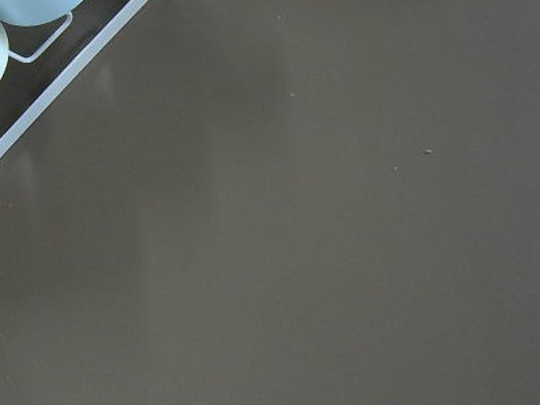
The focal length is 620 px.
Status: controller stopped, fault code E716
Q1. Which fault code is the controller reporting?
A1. E716

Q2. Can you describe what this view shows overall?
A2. Most of the view is a plain, dull grey-brown surface with a few tiny light specks on it. In the top left corner, a pale straight bar runs diagonally, and beyond it are parts of rounded pale objects and a thin bent bar.

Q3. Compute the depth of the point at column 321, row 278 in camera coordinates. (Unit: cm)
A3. The camera is 37.7cm from the point at column 321, row 278.

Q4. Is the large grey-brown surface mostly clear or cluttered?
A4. It is mostly clear, with only a few tiny specks on it.

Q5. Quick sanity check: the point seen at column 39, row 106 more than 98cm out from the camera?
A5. No.

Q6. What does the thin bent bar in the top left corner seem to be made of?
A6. Metal or plastic-coated wire, perhaps

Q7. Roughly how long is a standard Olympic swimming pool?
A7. 50 metres

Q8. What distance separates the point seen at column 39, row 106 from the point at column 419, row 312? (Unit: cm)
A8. Roughly 27.1cm in a straight line.

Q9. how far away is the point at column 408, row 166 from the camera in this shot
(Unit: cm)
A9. Estimated at 37.8cm.

